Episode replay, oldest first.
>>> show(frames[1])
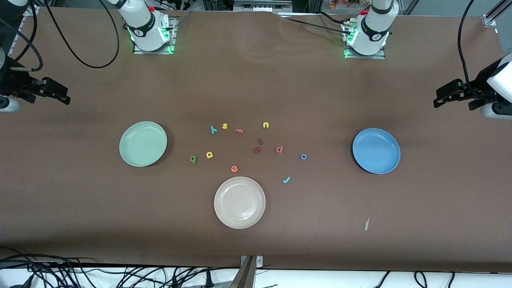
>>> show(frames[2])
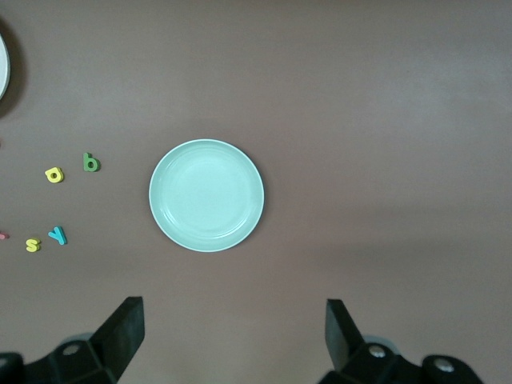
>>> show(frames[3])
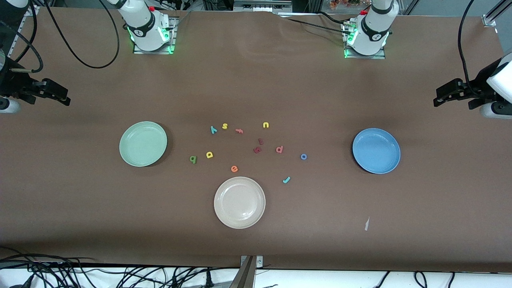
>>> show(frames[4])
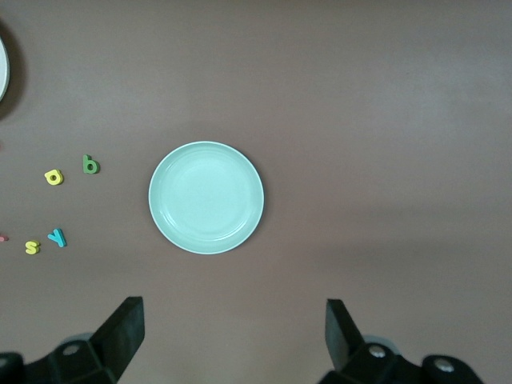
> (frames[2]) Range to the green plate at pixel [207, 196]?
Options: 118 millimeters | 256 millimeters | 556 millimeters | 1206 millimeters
556 millimeters
